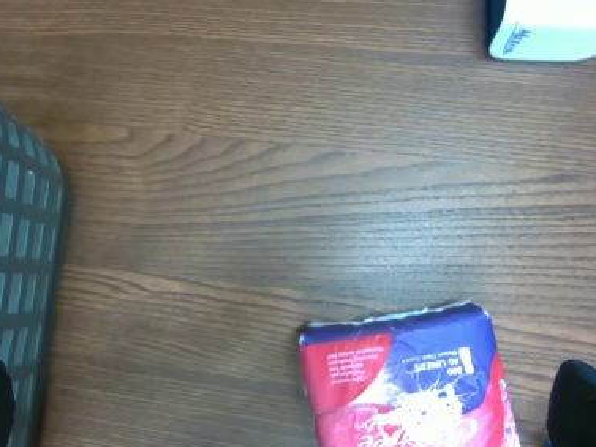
<question>Please estimate how far point (x=196, y=2) lies from point (x=218, y=68). I need it in centimetres.</question>
<answer>6.9 cm</answer>
<question>Tell me the distance from the camera to point (x=312, y=161). I need it in centimetres.</question>
<answer>43.2 cm</answer>
<question>Estimate how far from the lens point (x=252, y=89) is. I need it in centimetres.</question>
<answer>44.2 cm</answer>
<question>the depth at point (x=388, y=390) (centimetres)?</question>
<answer>34.9 cm</answer>
<question>What distance separates point (x=144, y=357) from the camera (centimetres)?</question>
<answer>41.6 cm</answer>
